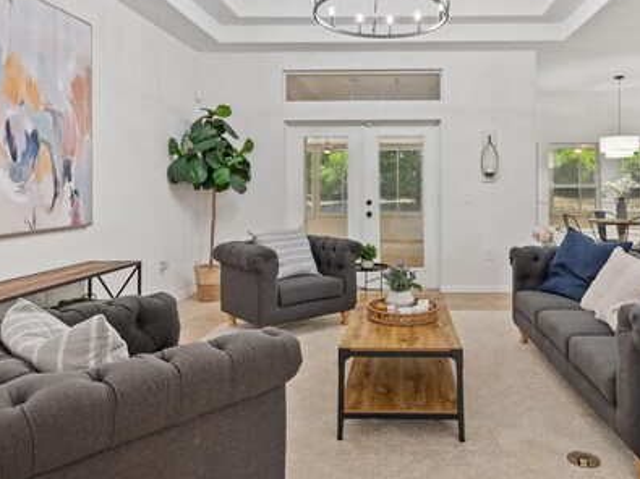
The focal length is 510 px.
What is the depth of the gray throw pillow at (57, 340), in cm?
153.9
